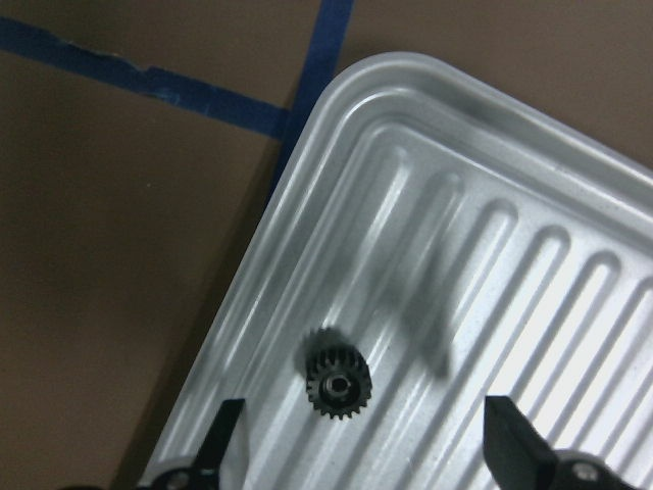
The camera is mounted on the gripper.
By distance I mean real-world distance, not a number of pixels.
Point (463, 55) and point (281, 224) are 8.1 centimetres apart.
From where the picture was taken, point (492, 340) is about 16.6 centimetres away.
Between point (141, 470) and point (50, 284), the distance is 7.5 centimetres.
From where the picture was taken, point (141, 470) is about 17.3 centimetres away.
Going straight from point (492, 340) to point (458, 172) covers 6.0 centimetres.
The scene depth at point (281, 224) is 15.8 centimetres.
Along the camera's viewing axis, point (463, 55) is 15.5 centimetres out.
